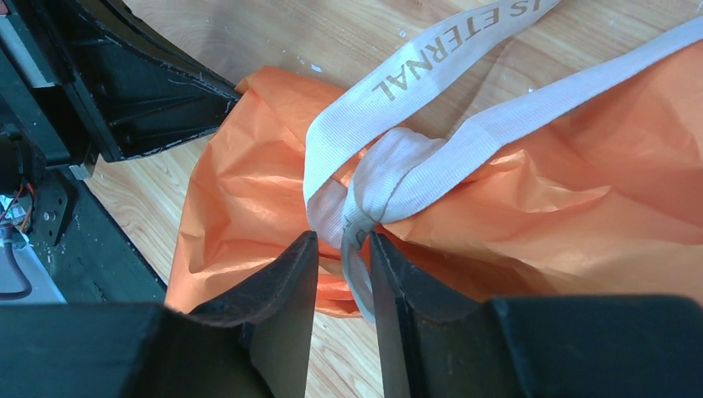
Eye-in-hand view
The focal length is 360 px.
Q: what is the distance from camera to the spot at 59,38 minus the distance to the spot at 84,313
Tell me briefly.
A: About 112 mm further away.
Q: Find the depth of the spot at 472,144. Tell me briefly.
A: It's about 120 mm away.
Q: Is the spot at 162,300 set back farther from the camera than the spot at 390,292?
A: yes
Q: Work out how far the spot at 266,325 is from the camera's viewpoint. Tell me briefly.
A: 61 mm from the camera.
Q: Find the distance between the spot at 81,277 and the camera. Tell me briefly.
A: Estimated at 341 mm.
